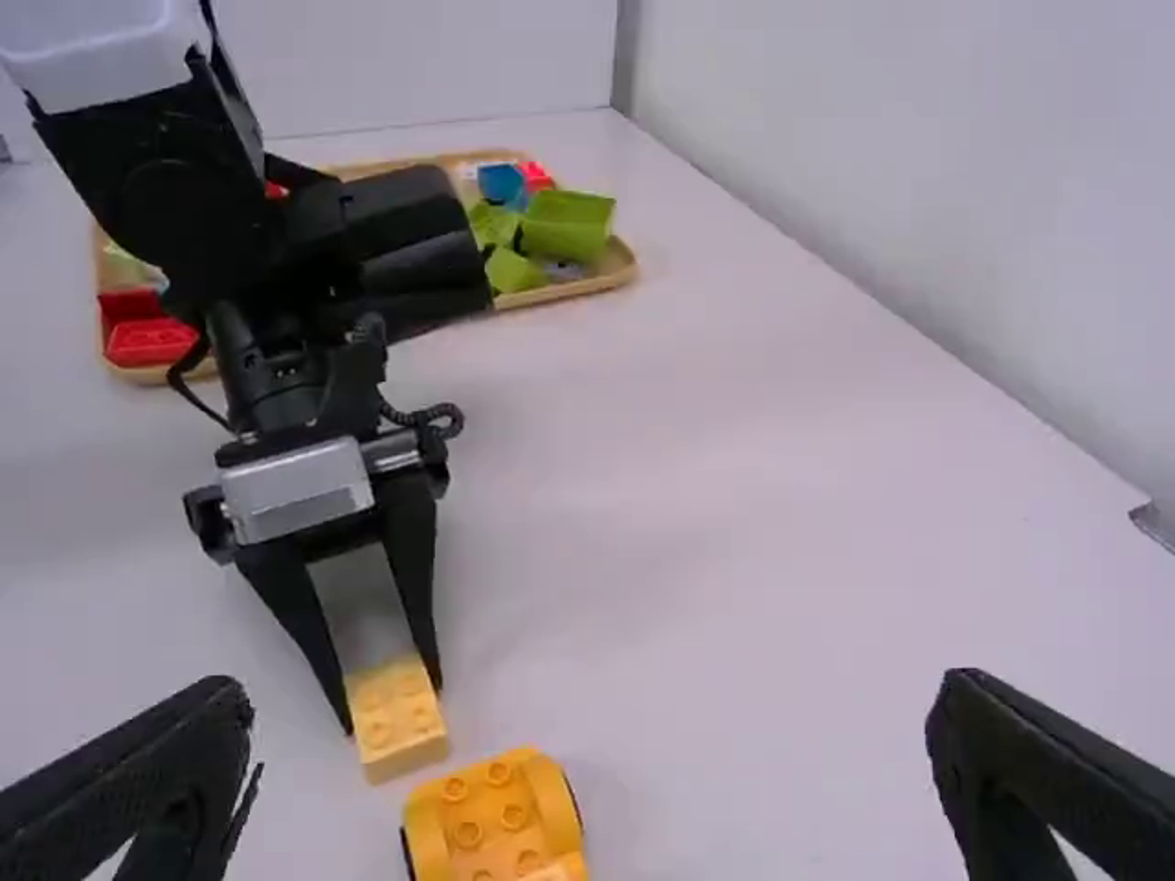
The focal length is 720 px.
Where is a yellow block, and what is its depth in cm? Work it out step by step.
Pixel: (401, 735)
Edge pixels: (378, 668), (412, 769)
Apparent span = sqrt((412 - 378)^2 + (769 - 668)^2) = 107 px
Actual span ≈ 4.1 cm
Depth = focal length * actual span / apparent span = 720 * 4.1 / 107 = 27.6 cm
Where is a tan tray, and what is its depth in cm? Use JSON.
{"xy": [614, 270], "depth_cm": 57.0}
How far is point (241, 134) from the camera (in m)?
0.250
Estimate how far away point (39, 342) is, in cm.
46.3
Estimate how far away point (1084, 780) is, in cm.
6.6
